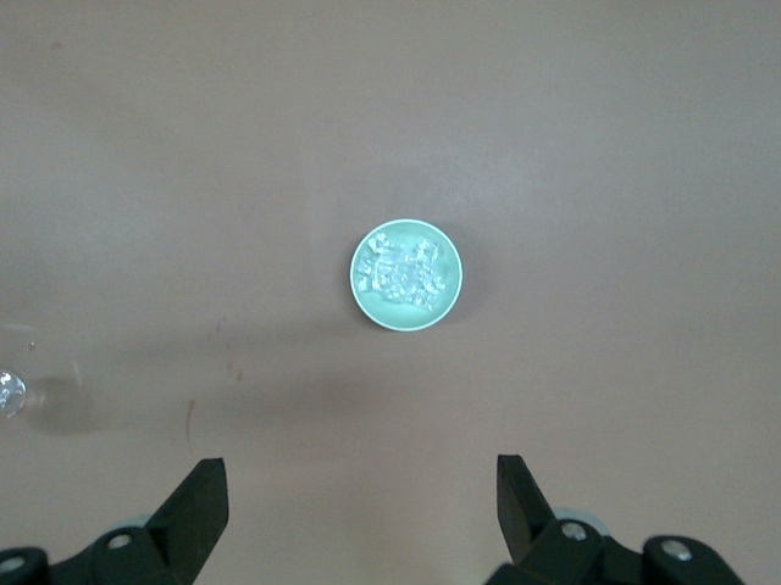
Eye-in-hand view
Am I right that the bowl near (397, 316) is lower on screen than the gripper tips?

no

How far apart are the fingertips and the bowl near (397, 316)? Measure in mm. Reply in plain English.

roughly 435mm

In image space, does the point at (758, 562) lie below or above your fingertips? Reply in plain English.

The point at (758, 562) appears below the fingertips in the image.

